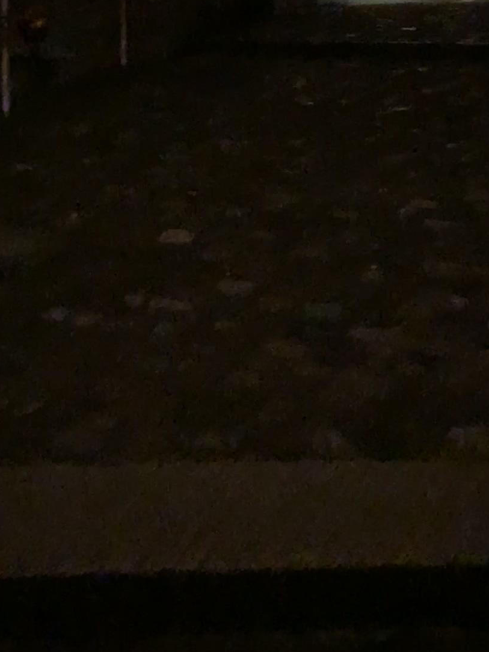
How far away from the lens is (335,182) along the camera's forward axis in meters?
3.18

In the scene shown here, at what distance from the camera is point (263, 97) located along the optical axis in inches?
169

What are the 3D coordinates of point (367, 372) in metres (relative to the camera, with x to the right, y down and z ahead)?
(0.25, 0.09, 2.02)

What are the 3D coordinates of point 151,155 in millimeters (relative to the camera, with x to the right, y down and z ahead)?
(-335, -611, 3399)

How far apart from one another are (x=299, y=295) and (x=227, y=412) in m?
0.61

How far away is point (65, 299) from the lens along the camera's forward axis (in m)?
2.32

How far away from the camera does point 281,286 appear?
7.93ft

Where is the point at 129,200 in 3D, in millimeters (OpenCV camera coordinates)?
(-362, -390, 2965)

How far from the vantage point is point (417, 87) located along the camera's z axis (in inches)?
178

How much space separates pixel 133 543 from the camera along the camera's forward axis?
4.74ft

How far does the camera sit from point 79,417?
178 centimetres

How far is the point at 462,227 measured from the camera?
111 inches

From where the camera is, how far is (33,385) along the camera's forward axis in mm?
1898

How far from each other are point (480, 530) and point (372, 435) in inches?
11.9
